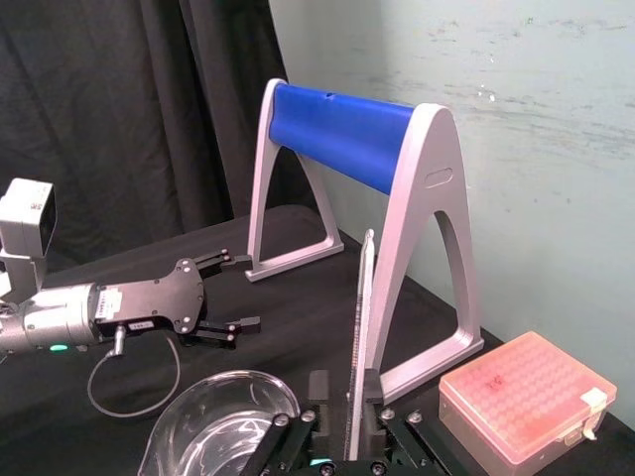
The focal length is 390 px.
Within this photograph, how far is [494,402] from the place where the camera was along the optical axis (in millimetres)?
310

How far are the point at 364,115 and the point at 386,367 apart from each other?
26.3cm

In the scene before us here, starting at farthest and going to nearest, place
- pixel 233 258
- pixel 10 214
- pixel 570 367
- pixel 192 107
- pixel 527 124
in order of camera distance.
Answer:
pixel 192 107
pixel 527 124
pixel 233 258
pixel 570 367
pixel 10 214

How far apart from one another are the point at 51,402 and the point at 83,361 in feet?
0.191

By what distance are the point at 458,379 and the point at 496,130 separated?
48.0 cm

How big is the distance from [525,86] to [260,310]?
515mm

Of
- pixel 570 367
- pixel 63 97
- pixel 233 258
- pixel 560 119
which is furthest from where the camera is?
pixel 63 97

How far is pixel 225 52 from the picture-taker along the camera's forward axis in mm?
803

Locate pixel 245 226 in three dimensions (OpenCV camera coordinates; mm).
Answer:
(-146, -34, 753)

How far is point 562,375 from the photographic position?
32.6 cm

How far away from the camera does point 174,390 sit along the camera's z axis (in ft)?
1.346

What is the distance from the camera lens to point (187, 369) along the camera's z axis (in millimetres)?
443

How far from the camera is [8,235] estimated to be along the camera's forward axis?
25.0 centimetres

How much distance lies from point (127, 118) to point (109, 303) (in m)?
0.835

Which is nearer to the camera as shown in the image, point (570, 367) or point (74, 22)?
point (570, 367)

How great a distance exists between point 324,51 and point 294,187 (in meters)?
0.378

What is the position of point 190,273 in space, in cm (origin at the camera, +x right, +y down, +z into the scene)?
(-12.8, 2.8, 38.4)

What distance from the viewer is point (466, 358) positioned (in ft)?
1.363

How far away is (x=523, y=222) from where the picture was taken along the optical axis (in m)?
0.667

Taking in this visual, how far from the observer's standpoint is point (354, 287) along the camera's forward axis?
0.552 metres

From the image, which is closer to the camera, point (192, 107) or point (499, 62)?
point (499, 62)

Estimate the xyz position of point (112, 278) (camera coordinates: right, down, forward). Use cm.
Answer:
(-34.1, 5.5, 63.4)

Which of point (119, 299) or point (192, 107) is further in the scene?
point (192, 107)
